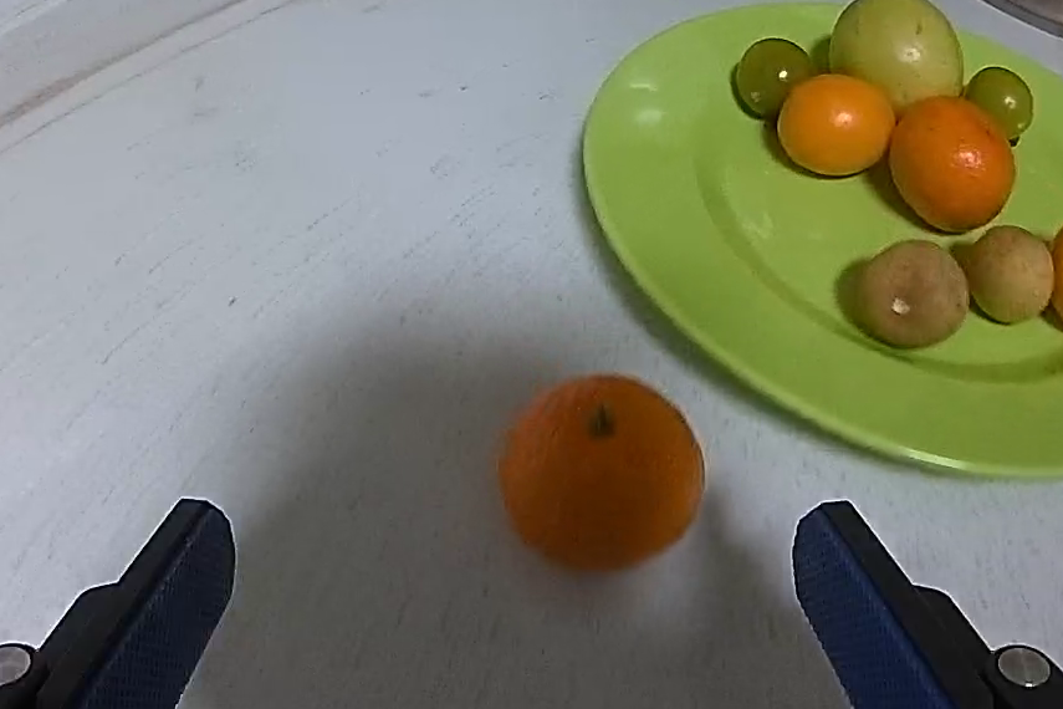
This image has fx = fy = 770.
Input: Is the loose orange at 601,470 less than 10 cm wide from edge to edge?
A. No
B. Yes
Output: B
Input: Toward the green plate at 722,253, how far does the loose orange at 601,470 need to go in each camera direction: left/right, up/down, forward/back?
A. 4 cm left, 4 cm up, 6 cm forward
B. 4 cm right, 4 cm up, 6 cm forward
C. 4 cm left, 4 cm down, 6 cm forward
D. 4 cm right, 4 cm down, 6 cm forward
Output: B
